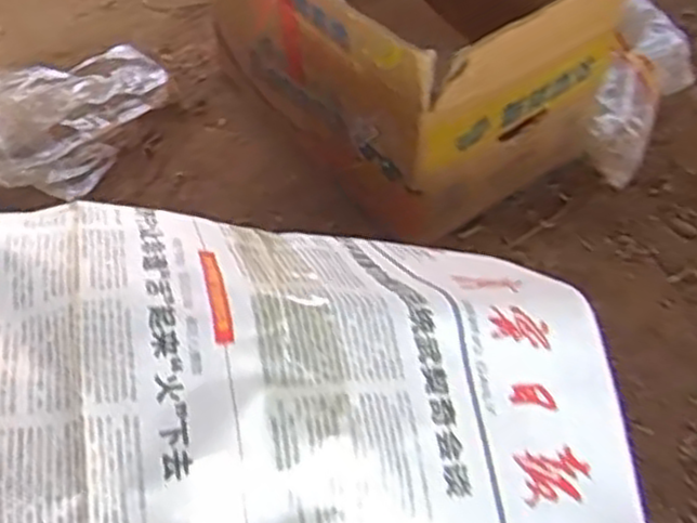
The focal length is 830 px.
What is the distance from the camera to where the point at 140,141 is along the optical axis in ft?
3.44

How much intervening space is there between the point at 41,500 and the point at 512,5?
2.838 ft

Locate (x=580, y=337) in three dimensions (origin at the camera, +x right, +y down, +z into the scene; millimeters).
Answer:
(124, 40, 462)

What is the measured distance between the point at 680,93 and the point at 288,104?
543mm

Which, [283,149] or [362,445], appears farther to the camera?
[283,149]

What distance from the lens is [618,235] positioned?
98.8 cm

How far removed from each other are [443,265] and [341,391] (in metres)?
0.14

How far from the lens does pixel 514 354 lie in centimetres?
44.5

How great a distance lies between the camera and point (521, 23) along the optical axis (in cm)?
74.7

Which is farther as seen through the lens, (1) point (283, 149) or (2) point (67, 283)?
(1) point (283, 149)

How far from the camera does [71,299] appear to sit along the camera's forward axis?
40.3 centimetres

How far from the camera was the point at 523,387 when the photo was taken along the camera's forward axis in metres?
0.44

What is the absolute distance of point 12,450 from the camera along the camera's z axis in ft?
1.15

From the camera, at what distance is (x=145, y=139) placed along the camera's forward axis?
41.34 inches

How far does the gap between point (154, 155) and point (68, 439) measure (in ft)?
2.27

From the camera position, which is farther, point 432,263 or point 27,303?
point 432,263

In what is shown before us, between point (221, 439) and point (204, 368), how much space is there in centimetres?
3.5

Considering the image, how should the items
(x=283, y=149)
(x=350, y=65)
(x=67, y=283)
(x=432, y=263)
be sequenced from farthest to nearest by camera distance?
(x=283, y=149), (x=350, y=65), (x=432, y=263), (x=67, y=283)

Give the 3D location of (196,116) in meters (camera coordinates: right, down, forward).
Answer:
(-0.204, -0.194, 1.079)

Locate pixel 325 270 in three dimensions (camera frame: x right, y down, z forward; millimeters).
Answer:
(-14, 4, 474)

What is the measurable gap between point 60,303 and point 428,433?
0.19 m

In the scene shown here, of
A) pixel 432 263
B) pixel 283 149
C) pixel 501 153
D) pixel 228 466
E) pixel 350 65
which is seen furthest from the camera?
pixel 283 149

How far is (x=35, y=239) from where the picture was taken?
43.4cm
